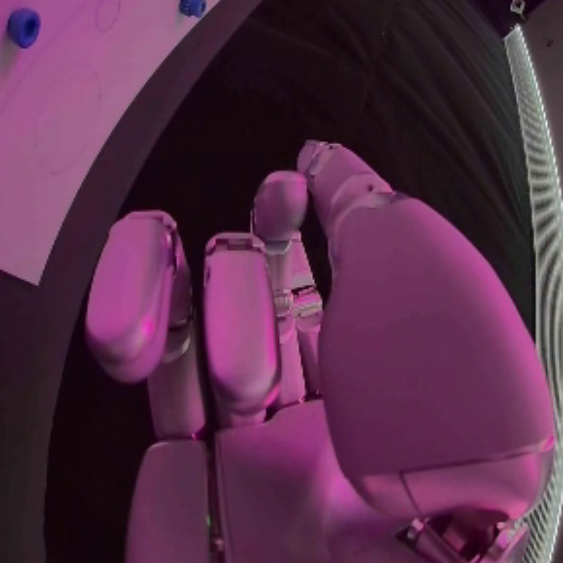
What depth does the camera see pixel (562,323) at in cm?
around 86.7 cm
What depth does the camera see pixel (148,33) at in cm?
around 17.3 cm
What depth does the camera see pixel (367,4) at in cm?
around 84.6 cm
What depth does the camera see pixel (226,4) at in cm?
around 27.6 cm
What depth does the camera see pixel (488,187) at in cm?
around 97.2 cm
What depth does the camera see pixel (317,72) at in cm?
around 73.0 cm
